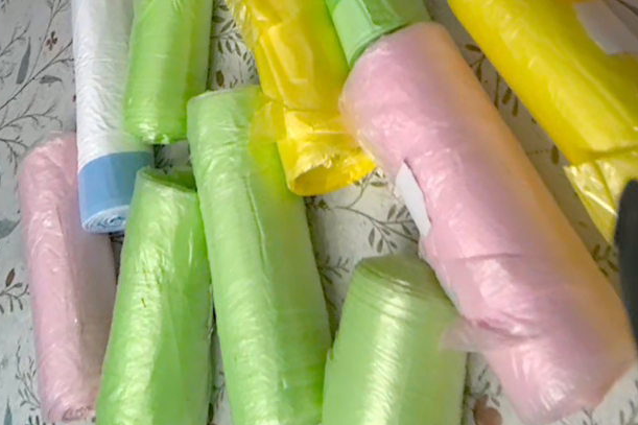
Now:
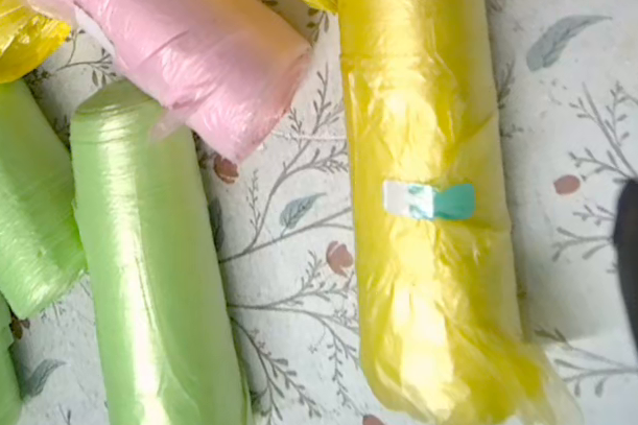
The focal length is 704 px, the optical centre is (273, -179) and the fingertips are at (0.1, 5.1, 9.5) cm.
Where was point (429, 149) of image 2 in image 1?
out of view
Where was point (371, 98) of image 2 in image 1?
out of view
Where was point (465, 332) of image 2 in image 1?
out of view
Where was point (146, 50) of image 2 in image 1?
[468, 250]
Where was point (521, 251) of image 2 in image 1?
out of view
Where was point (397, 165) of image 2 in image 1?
out of view
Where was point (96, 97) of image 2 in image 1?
[383, 261]
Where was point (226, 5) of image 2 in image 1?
[562, 249]
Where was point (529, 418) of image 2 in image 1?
out of view
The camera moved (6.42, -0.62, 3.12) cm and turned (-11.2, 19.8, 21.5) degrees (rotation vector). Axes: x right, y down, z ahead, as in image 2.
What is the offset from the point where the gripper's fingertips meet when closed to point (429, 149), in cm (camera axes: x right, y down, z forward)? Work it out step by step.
Match in image 1: out of view, so can't triangulate
Depth by eye ≈ 22.0 cm
Right of the camera ≈ 4.9 cm
Down from the camera ≈ 9.6 cm
From the fingertips = (right, down, depth) - fingertips = (4.9, 9.6, 22.0) - (0.1, 5.1, 9.5) = (4.8, 4.5, 12.5) cm
Between the fingers? no
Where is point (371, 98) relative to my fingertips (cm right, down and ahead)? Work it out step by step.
Match in image 1: out of view, so can't triangulate
Depth by eye ≈ 22.9 cm
Right of the camera ≈ 3.2 cm
Down from the camera ≈ 8.4 cm
From the fingertips = (right, down, depth) - fingertips = (3.2, 8.4, 22.9) - (0.1, 5.1, 9.5) = (3.1, 3.3, 13.4) cm
Between the fingers? no
